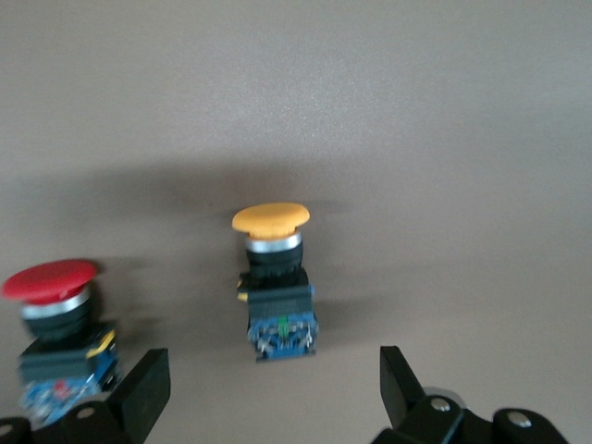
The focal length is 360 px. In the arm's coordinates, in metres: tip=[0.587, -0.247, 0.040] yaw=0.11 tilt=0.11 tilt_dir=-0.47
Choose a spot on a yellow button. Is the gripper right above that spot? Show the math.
Yellow button: at (274, 277)
Going straight down, the gripper lands at: (272, 328)
Gap right in the image ~ 0.002 m
Gap up in the image ~ 0.027 m
Image right, in the arm's axes = (cos(yaw), sin(yaw)) = (cos(0.11), sin(0.11)) = (0.994, 0.110)
Image up, in the arm's axes = (-sin(yaw), cos(yaw)) = (-0.110, 0.994)
Move = gap right * image right + gap up * image up = 0.002 * (0.994, 0.110) + 0.027 * (-0.110, 0.994) = (-0.001, 0.027) m
Target = tip + move = (0.587, -0.247) + (-0.001, 0.027) = (0.586, -0.220) m
Length of the move = sqrt((-0.001)**2 + 0.027**2) = 0.027 m
Lined up (within 0.02 m)? 0.027 >= 0.02, so no
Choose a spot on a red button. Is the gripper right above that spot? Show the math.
Red button: at (57, 327)
Going straight down, the gripper lands at: (272, 328)
Gap right in the image ~ -0.107 m
Gap up in the image ~ 0.006 m
Image right, in the arm's axes = (cos(yaw), sin(yaw)) = (cos(0.11), sin(0.11)) = (0.994, 0.110)
Image up, in the arm's axes = (-sin(yaw), cos(yaw)) = (-0.110, 0.994)
Move = gap right * image right + gap up * image up = -0.107 * (0.994, 0.110) + 0.006 * (-0.110, 0.994) = (-0.107, -0.006) m
Target = tip + move = (0.587, -0.247) + (-0.107, -0.006) = (0.480, -0.253) m
Length of the move = sqrt((-0.107)**2 + (-0.006)**2) = 0.107 m
Lined up (within 0.02 m)? 0.107 >= 0.02, so no
